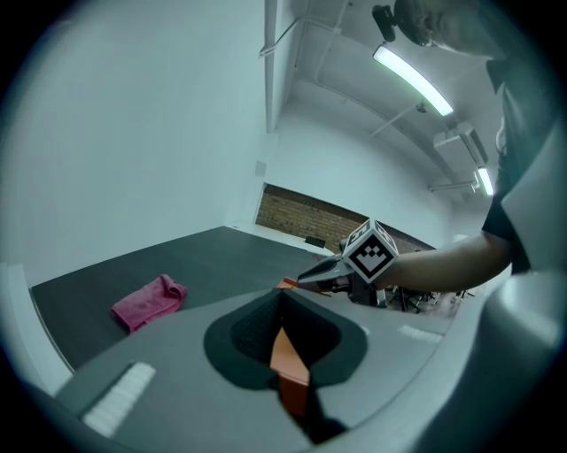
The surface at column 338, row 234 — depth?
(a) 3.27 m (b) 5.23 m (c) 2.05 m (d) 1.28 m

c

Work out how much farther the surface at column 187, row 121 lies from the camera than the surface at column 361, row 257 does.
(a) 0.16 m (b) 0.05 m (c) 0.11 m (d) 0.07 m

a

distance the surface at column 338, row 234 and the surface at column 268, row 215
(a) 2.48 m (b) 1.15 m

b

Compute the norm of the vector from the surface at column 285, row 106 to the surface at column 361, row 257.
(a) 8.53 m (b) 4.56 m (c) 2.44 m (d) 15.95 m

c

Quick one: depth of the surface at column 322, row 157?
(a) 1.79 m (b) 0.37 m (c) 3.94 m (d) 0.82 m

a

